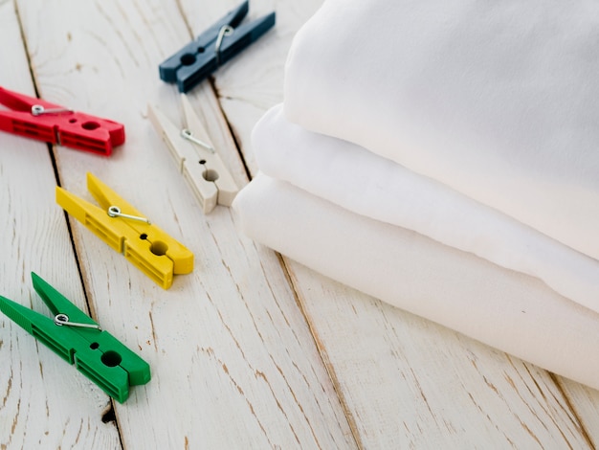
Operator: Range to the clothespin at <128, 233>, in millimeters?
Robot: It's roughly 539 mm from the lens.
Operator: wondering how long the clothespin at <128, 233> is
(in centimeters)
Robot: Approximately 6.9 cm.
